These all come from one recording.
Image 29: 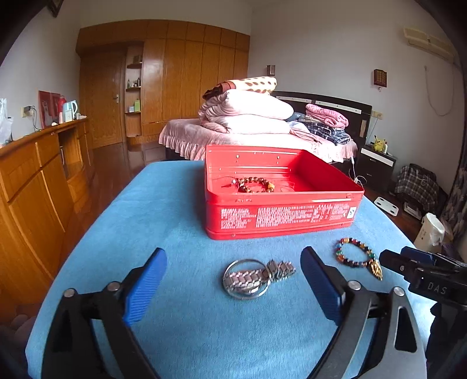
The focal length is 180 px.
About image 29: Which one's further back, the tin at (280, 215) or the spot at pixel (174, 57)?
That's the spot at pixel (174, 57).

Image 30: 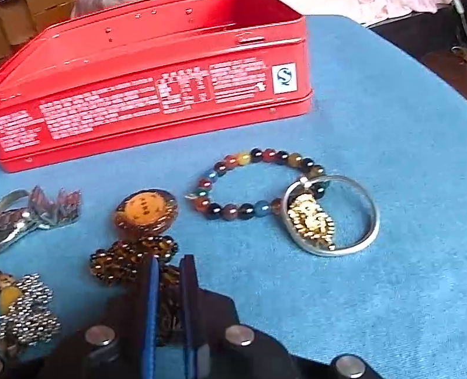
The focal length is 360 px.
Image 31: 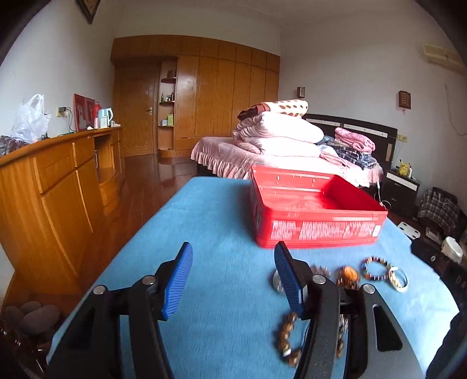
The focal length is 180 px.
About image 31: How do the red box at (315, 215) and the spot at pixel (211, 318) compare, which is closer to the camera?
It's the spot at pixel (211, 318).

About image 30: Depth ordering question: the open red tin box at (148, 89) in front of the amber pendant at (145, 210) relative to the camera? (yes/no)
No

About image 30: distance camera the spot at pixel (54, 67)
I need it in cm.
Looks like 36.5 cm.

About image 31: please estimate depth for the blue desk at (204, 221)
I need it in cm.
Around 31.3 cm.

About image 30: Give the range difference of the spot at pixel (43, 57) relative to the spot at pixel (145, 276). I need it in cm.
By about 22.8 cm.

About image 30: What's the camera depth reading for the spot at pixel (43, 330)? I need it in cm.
About 12.6 cm from the camera.

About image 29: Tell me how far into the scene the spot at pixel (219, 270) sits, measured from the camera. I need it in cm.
Close to 18.2 cm.

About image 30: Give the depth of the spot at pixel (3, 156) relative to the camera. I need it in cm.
It's 22.8 cm away.

